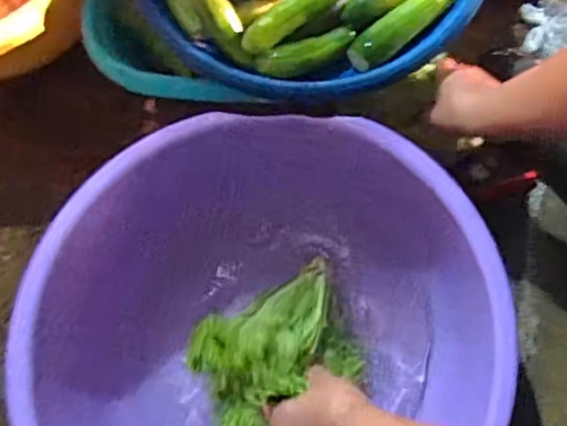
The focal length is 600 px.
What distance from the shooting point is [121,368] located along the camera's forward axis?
2.105 feet

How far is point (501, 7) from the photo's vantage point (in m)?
0.736

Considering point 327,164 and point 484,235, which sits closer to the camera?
point 484,235

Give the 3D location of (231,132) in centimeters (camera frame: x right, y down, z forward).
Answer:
(-4.7, -7.5, 57.7)

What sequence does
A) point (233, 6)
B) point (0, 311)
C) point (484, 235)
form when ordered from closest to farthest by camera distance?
point (484, 235), point (233, 6), point (0, 311)

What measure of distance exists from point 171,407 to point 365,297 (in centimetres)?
24.4

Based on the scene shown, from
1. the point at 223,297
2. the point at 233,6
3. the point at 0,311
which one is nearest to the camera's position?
the point at 233,6

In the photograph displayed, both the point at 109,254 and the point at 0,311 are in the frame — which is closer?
the point at 109,254

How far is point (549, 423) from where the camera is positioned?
0.610m

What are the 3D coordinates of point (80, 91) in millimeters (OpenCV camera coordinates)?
(-250, -152, 794)

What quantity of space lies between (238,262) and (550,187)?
0.365 meters

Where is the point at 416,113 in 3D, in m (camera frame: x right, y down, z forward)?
(0.149, -0.110, 0.653)

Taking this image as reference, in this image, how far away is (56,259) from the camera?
58.0cm

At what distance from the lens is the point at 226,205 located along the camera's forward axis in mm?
628

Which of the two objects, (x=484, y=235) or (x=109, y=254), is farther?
(x=109, y=254)

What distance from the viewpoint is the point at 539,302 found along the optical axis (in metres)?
0.642

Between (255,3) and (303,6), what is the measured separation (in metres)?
0.050

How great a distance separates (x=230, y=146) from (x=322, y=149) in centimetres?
8.9

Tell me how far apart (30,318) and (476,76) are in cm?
47.9

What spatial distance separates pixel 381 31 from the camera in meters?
0.586

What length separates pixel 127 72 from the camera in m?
0.636

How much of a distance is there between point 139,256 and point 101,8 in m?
0.277

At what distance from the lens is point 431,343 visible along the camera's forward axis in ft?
2.169
